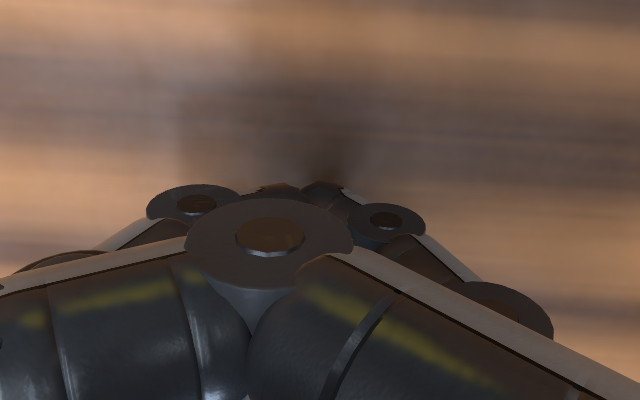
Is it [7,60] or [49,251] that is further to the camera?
[49,251]

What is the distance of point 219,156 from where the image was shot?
0.164 metres

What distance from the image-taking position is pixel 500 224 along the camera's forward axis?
174 millimetres

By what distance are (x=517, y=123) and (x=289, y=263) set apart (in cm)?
11.6

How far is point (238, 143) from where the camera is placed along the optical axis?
0.162 meters

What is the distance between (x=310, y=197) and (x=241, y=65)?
0.044m

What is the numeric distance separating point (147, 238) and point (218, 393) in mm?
64

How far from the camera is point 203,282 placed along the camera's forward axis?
0.062 m

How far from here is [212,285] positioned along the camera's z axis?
0.062 m

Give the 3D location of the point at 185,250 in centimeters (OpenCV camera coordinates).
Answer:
(-1.8, 0.7, 6.7)

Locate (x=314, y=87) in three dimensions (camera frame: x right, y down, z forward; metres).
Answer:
(-0.002, -0.034, 0.152)

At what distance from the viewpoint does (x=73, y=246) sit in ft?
0.598

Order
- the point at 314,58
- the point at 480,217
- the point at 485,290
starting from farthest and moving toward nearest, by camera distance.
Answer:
the point at 480,217
the point at 314,58
the point at 485,290

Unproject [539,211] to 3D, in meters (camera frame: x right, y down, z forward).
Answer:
(0.074, 0.004, 0.171)

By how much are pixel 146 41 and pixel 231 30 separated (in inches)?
0.99

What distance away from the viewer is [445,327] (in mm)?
55

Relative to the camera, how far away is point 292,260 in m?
0.066

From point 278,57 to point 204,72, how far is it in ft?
0.074

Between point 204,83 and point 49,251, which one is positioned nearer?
point 204,83

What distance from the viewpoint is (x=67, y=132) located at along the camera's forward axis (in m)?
0.161

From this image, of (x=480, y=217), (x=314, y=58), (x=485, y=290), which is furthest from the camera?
(x=480, y=217)

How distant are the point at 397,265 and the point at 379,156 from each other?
0.324 feet

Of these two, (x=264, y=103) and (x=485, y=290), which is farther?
(x=264, y=103)
